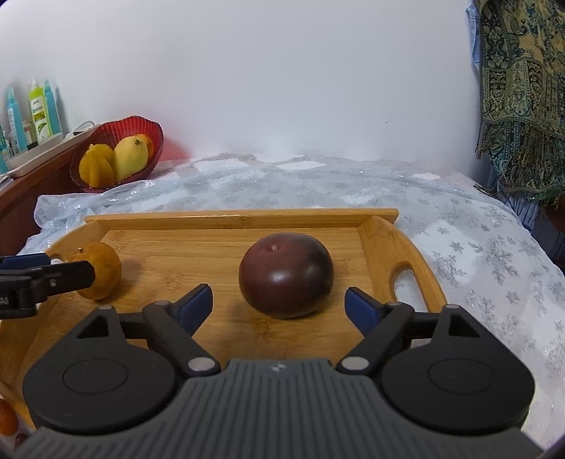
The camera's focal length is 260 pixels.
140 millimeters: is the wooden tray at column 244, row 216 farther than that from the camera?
yes
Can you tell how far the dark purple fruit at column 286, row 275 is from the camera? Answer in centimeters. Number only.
15.8
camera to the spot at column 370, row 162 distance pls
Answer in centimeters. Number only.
49.5
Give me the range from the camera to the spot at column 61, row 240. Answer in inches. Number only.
8.8
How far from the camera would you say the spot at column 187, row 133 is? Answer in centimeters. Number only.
57.3
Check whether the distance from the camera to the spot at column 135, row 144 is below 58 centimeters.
yes
